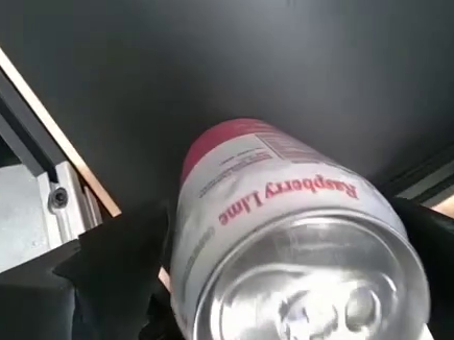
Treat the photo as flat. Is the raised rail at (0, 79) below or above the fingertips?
above
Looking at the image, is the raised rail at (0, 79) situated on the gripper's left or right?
left
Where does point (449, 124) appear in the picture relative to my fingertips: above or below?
above
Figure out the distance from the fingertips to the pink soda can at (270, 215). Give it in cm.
4.5
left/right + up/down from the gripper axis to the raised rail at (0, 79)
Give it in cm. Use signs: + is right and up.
-13.1, 3.1
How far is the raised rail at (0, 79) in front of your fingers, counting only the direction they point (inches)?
2.9
